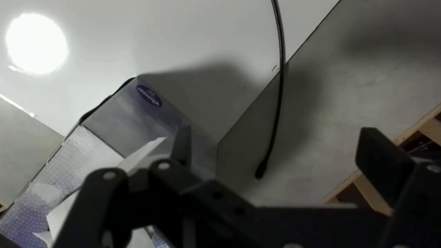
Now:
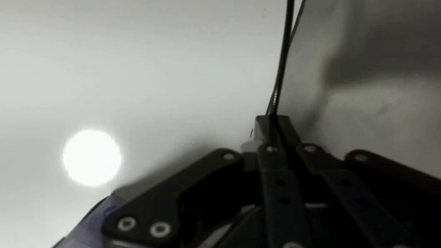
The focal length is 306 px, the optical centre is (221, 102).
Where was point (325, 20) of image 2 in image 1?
[363, 3]
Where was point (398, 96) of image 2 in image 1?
[383, 78]
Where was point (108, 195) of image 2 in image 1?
[135, 76]
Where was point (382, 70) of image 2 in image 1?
[382, 55]
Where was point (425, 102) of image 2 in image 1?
[398, 88]
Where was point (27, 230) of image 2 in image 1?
[49, 83]
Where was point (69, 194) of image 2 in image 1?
[100, 65]
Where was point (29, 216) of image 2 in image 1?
[55, 71]
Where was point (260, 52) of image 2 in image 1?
[306, 8]
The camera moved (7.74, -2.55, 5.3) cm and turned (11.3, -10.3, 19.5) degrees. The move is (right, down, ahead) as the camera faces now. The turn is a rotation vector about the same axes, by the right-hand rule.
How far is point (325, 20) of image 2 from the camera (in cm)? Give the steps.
Match in image 1: (363, 3)
Lens distortion: small
Corrected for the turn = (363, 3) rotated by (-11.3, 10.3, -19.5) degrees = (390, 8)
Parallax in x = 390 - 325 = 65 px
Pixels from centre = 390 - 221 = 169 px
Depth = (focal length * move right - pixels from centre * move ahead) / parallax = (306 * 7.74 - 169 * 5.3) / 65 = (2368.44 - 895.7) / 65 = 1472.74 / 65 = 22.7 cm
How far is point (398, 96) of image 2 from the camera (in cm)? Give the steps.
Match in image 1: (383, 78)
Lens distortion: small
Corrected for the turn = (383, 78) rotated by (-11.3, 10.3, -19.5) degrees = (448, 70)
Parallax in x = 448 - 398 = 50 px
Pixels from centre = 448 - 221 = 227 px
Depth = (focal length * move right - pixels from centre * move ahead) / parallax = (306 * 7.74 - 227 * 5.3) / 50 = (2368.44 - 1203.1) / 50 = 1165.34 / 50 = 23.3 cm
